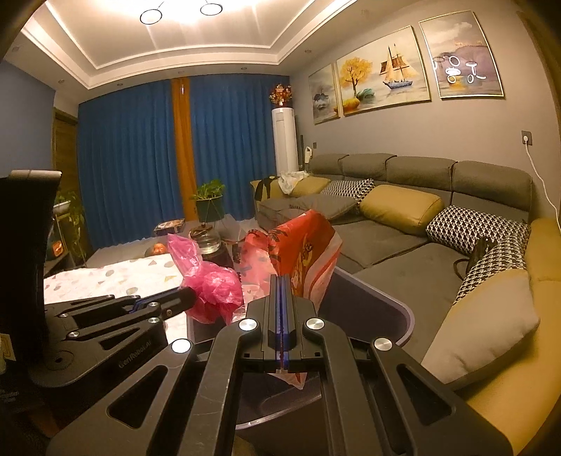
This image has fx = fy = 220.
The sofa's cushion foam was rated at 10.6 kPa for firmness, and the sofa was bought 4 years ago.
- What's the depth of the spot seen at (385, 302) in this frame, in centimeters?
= 22.0
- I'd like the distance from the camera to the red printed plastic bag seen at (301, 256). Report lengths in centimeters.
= 15.7
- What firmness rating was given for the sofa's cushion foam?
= The sofa's cushion foam was rated at 10.6 kPa.
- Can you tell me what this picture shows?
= A black gripper reaches toward crumpled pink and red plastic bags in a living room with a grey and yellow sofa, blue curtains and paintings on the wall.
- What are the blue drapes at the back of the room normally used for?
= They are used to cover a window to block light and give privacy.
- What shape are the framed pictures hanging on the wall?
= Rectangular
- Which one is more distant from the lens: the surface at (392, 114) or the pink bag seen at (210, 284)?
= surface at (392, 114)
